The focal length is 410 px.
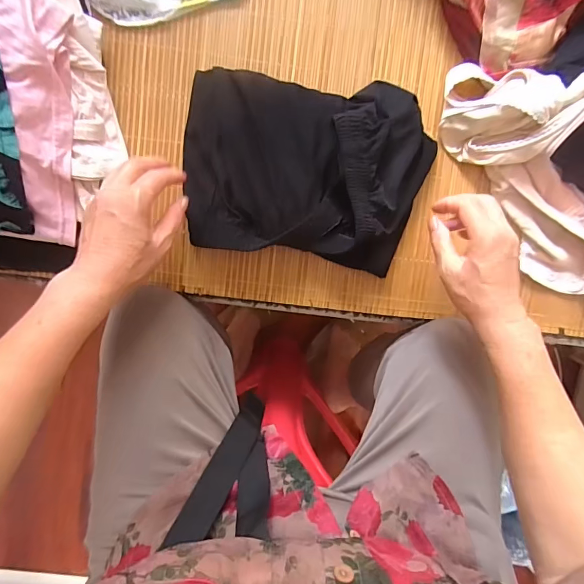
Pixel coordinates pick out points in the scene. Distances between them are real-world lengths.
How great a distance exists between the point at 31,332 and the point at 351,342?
2.157 feet

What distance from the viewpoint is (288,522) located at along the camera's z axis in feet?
1.168

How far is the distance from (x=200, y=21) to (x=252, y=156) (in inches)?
6.56

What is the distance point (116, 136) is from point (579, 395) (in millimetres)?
986

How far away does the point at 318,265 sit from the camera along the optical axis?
0.490 meters

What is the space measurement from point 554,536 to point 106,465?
0.399 metres

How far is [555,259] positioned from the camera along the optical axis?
1.617 ft

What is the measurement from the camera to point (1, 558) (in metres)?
0.939

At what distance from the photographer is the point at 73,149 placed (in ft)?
1.392

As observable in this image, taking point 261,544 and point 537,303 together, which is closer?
point 261,544

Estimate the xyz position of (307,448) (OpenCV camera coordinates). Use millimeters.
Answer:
(23, 231, 606)

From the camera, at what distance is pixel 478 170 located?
0.491 m

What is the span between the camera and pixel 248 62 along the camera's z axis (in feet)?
1.496

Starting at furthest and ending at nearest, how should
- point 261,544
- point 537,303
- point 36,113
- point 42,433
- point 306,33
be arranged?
point 42,433, point 537,303, point 306,33, point 36,113, point 261,544

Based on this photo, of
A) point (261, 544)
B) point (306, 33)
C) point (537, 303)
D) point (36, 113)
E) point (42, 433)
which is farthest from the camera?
point (42, 433)

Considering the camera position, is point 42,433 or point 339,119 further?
point 42,433

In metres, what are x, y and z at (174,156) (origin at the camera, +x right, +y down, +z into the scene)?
(-0.133, -0.153, 0.460)

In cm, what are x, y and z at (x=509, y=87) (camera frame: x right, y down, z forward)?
(23.7, -22.3, 44.6)

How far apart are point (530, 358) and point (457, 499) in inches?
6.54

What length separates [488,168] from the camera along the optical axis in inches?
18.85

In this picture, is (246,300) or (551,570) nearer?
(551,570)

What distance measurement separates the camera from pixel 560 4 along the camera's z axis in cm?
43.1

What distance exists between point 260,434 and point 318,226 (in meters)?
0.243
